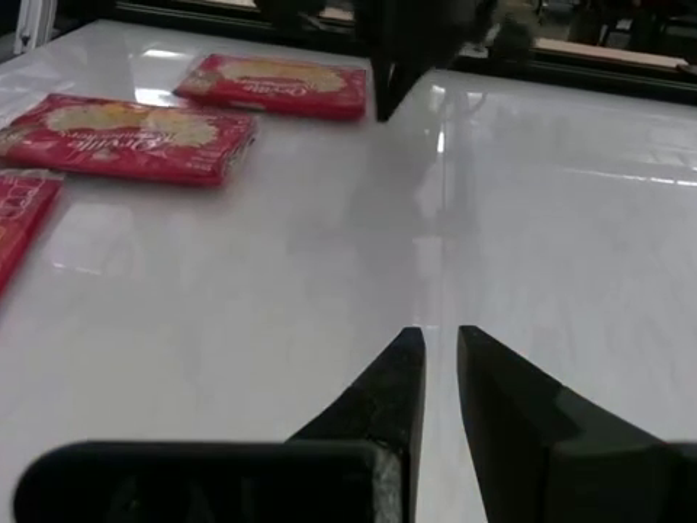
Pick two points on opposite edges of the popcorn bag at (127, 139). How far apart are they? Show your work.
True size ≈ 15.5 cm
Endpoints: (5, 126), (244, 152)
Size in pixels = √((244 − 5)² + (152 − 126)²) = 240 px
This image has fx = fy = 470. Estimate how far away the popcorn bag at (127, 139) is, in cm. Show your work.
Depth = focal length × true size ÷ size in pixels = 470 × 15.5 ÷ 240 = 30.4 cm
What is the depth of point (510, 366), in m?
0.082
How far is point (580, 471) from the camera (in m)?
0.050
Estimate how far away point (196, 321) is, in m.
0.233
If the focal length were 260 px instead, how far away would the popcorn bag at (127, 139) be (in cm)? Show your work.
Depth = focal length × true size ÷ size in pixels = 260 × 15.5 ÷ 240 = 16.8 cm
